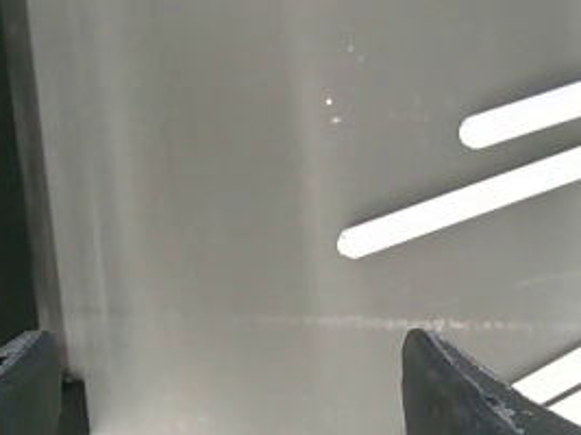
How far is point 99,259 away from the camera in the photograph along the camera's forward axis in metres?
0.27

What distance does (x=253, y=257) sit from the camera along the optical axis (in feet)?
0.81

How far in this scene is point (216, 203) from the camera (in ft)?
0.81

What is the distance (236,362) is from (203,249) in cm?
3.5

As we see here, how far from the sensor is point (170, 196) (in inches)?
9.94

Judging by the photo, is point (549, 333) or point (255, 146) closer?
point (549, 333)

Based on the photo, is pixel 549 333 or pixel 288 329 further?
pixel 288 329

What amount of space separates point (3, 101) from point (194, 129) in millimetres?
56

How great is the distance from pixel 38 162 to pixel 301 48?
95 mm

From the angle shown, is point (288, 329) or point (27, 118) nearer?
point (288, 329)

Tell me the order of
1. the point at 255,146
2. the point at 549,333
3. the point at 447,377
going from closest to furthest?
the point at 447,377, the point at 549,333, the point at 255,146

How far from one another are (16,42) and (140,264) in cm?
8.0

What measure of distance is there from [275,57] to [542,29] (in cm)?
6.9

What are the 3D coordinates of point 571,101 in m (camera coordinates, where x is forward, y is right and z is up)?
(0.205, 0.066, 0.028)

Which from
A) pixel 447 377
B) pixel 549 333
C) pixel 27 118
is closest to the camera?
pixel 447 377

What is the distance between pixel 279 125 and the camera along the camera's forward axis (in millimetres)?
236

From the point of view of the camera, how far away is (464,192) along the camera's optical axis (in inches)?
8.62

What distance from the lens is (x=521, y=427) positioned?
9.9 cm

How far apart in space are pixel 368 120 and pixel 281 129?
0.082 ft

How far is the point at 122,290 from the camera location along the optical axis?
26.4 centimetres

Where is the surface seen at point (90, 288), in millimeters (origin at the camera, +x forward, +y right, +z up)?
(269, -64, -23)

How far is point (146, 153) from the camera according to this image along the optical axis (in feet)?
0.83

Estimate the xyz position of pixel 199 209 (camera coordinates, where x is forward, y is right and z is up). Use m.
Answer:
(0.250, -0.027, 0.002)
